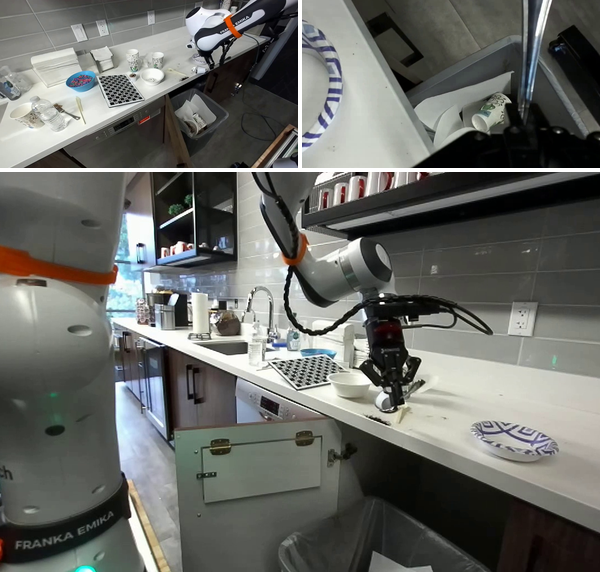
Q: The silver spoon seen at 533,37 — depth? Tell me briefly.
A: Close to 13.7 cm.
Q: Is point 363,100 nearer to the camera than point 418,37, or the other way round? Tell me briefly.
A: Point 363,100 is closer.
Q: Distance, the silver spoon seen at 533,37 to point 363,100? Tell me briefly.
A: It's about 21.0 cm.
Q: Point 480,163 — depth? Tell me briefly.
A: Its depth is about 11.6 cm.
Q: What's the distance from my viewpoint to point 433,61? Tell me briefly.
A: That's 119.7 cm.
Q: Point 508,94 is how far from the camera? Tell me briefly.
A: Estimated at 78.3 cm.
